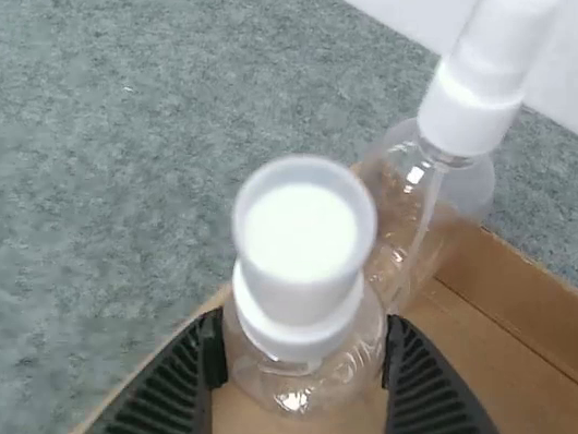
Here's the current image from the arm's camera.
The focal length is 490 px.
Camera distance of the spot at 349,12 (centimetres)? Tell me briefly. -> From the lens, the spot at 349,12 is about 32.6 cm away.
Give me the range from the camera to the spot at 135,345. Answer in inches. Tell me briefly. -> From where the picture was taken, the spot at 135,345 is about 8.1 in away.
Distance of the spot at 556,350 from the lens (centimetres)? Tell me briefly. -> The spot at 556,350 is at a depth of 20.5 cm.
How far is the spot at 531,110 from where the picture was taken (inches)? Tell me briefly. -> The camera sees the spot at 531,110 at a depth of 11.6 in.
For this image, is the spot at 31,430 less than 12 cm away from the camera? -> no
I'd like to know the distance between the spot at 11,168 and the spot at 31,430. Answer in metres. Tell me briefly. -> The straight-line distance between the spot at 11,168 and the spot at 31,430 is 0.123 m.
